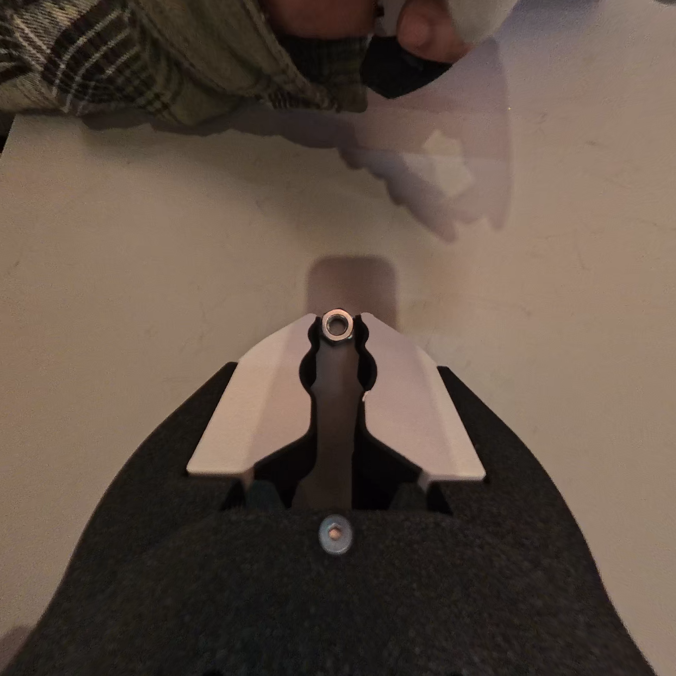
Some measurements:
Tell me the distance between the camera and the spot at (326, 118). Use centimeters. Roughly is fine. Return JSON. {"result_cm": 17}
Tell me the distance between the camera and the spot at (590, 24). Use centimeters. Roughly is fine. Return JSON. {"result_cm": 17}
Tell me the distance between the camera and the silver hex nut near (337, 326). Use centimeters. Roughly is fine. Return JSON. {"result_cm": 15}
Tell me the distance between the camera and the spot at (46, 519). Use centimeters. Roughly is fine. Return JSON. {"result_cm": 14}
